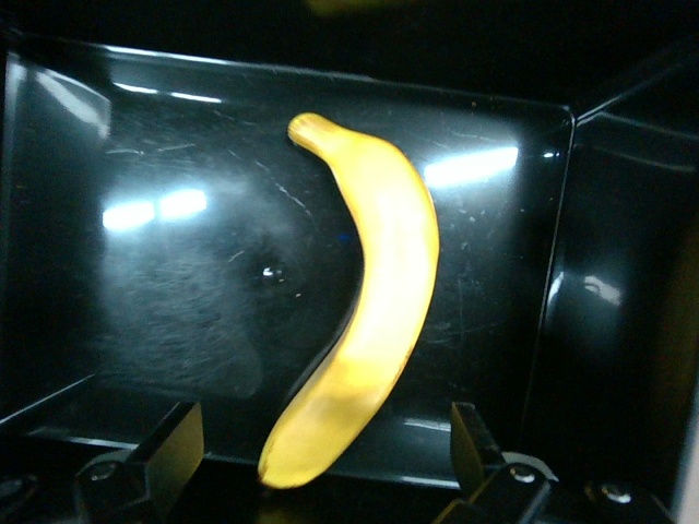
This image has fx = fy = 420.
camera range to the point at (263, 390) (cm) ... 24
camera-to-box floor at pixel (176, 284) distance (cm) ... 23
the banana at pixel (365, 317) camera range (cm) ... 19
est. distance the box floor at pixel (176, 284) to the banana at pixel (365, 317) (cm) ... 11
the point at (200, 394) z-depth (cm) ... 24
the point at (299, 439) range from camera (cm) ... 20
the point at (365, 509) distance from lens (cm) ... 22
